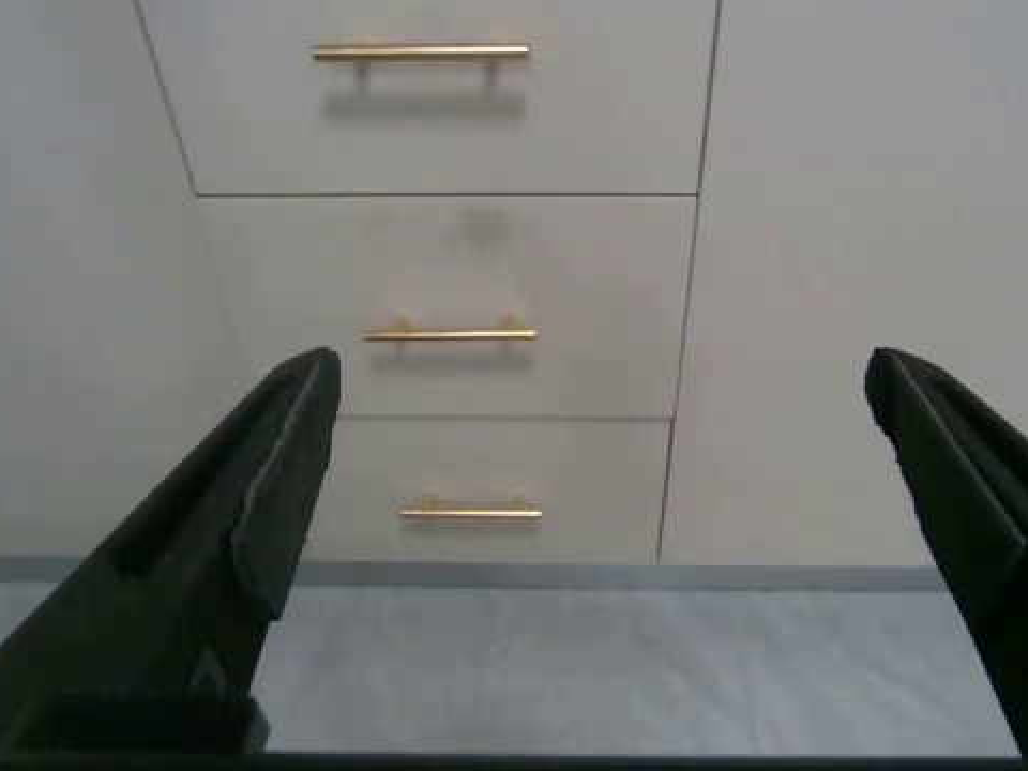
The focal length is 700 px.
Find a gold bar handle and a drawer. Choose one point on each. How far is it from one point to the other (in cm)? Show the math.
Gold bar handle: pixel (333, 52), depth ≈ 49.5 cm
Drawer: pixel (575, 118), depth ≈ 52.9 cm
Gap across the image ≈ 17.6 cm
Depth gap = 52.9 - 49.5 = 3.4 cm
Total distance = √(gap across the image² + depth gap²) = √(17.6² + 3.4²) = 17.9 cm
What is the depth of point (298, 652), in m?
0.818
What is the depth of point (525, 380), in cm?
67.5
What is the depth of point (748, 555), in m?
0.836
